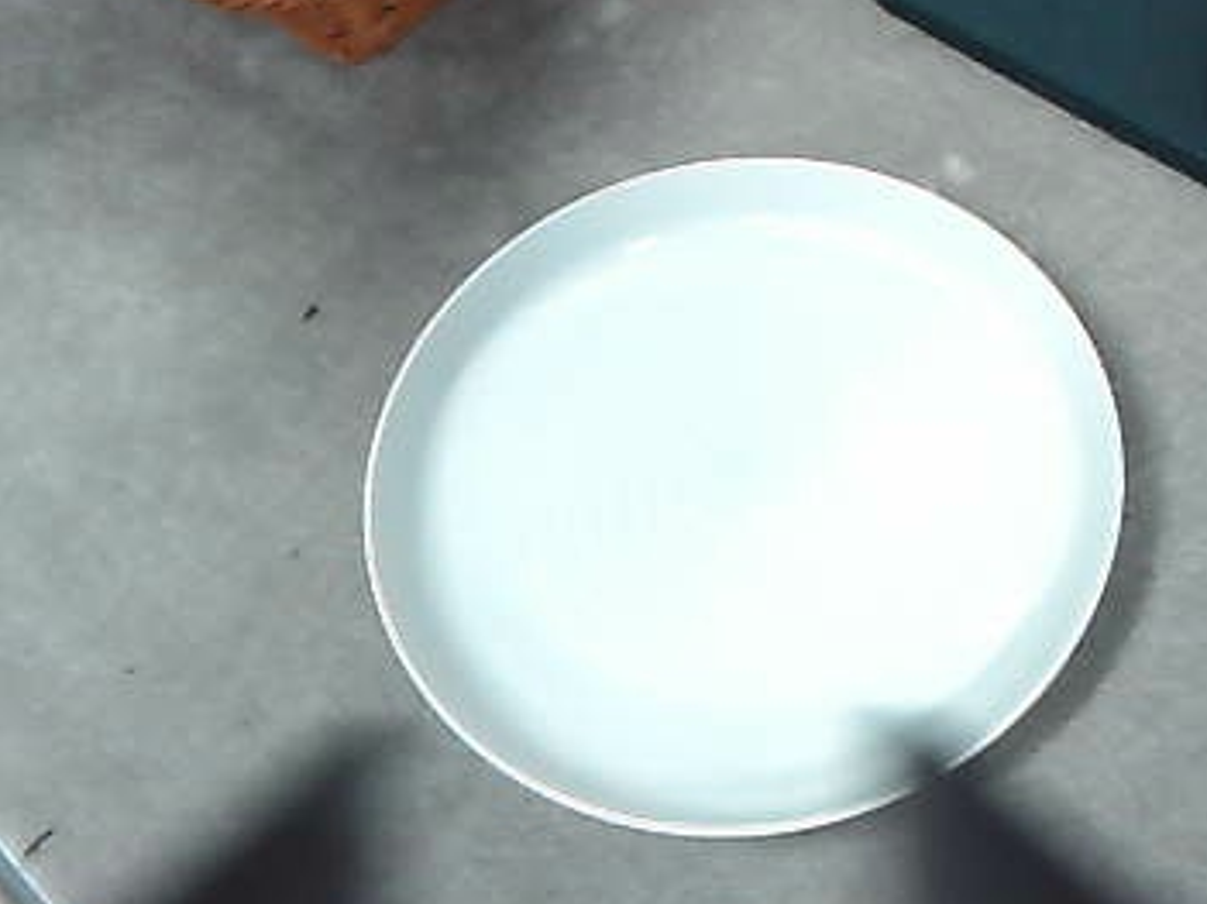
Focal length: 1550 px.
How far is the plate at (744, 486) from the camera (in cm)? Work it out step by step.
Physical span: about 18.5 cm
Edges: (362, 500), (1126, 500)
Span in pixels = 1126 - 362 = 764 px
Depth = focal length * physical span / span in pixels = 1550 * 18.5 / 764 = 37.5 cm
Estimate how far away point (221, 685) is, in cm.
39.4
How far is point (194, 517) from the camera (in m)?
0.421
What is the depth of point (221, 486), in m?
0.425
